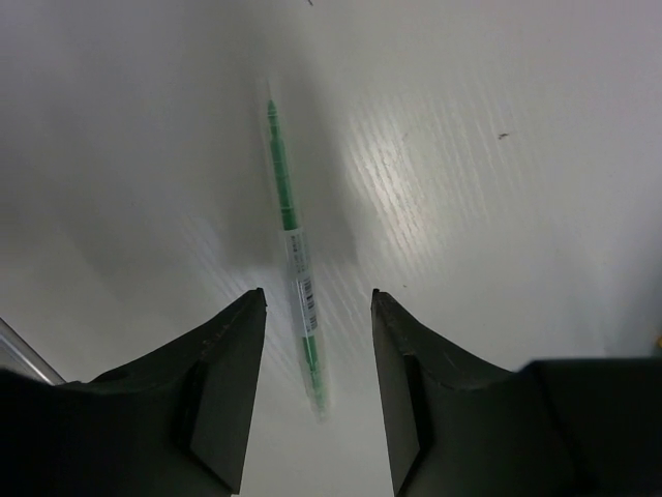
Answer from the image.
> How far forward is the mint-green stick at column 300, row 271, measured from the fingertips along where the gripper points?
about 1.7 cm
